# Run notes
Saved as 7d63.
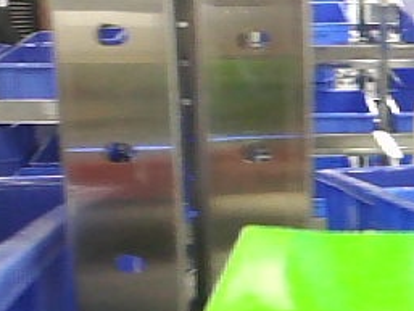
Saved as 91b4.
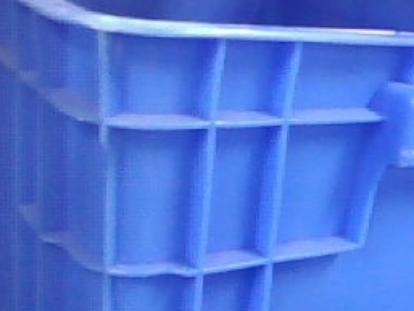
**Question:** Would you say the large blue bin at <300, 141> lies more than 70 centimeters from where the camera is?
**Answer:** no

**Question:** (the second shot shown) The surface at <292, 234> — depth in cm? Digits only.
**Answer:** 28.4

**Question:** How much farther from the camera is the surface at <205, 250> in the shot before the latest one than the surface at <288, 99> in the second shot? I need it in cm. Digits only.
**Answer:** 8.5

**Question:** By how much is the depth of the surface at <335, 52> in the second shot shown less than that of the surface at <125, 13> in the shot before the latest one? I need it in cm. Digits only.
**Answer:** 5.6

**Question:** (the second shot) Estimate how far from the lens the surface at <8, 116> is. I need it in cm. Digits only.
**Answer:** 30.4

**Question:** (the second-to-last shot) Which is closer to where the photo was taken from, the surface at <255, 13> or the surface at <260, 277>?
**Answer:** surface at <260, 277>

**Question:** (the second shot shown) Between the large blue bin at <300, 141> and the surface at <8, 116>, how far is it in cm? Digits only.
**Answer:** 10.9

